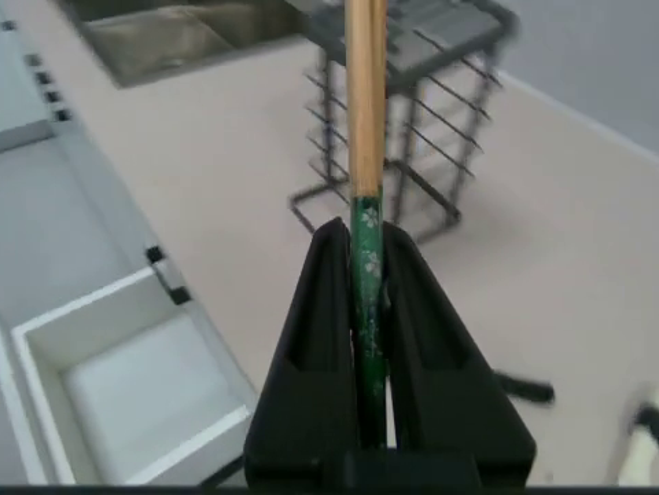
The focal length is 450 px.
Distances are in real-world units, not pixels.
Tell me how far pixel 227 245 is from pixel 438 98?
379 mm

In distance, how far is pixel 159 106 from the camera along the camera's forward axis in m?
0.590

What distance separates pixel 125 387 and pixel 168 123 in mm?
476

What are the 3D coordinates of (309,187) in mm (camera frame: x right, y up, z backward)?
(-23, 67, -504)

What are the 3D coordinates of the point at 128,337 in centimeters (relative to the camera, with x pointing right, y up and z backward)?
(-37.5, -16.8, -83.1)

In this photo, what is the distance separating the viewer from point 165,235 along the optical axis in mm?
452

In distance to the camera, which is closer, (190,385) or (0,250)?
(190,385)

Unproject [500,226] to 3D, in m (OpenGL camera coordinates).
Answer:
(0.187, 0.023, -0.488)

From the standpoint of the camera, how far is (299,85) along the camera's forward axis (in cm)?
63.9

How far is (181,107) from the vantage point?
23.24 inches

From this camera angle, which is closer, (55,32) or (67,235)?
(55,32)

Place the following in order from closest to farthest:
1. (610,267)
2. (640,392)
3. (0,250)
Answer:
(640,392) → (610,267) → (0,250)

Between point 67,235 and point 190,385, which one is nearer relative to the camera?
point 190,385

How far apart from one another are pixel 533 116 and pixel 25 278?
4.568 feet

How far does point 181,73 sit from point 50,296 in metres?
0.941

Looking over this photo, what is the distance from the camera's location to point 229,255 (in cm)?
44.0

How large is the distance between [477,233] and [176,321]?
0.603 m

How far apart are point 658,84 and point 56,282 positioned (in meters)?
1.455

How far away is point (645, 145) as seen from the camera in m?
0.610

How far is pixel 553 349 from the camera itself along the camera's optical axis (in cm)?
39.5

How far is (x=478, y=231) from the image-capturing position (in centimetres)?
47.9

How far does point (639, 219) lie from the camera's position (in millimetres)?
512

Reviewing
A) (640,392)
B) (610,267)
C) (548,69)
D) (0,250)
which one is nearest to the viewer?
(640,392)
